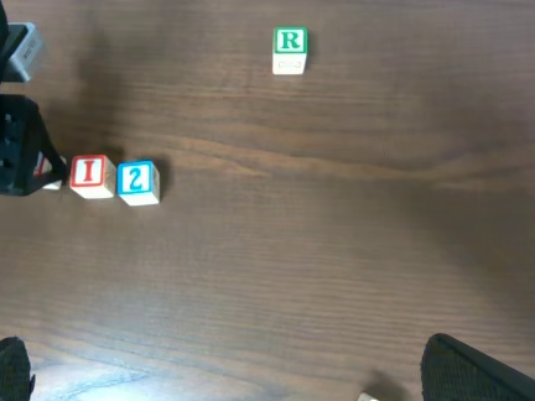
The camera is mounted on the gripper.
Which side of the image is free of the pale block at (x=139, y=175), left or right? right
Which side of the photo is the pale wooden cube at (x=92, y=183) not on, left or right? right
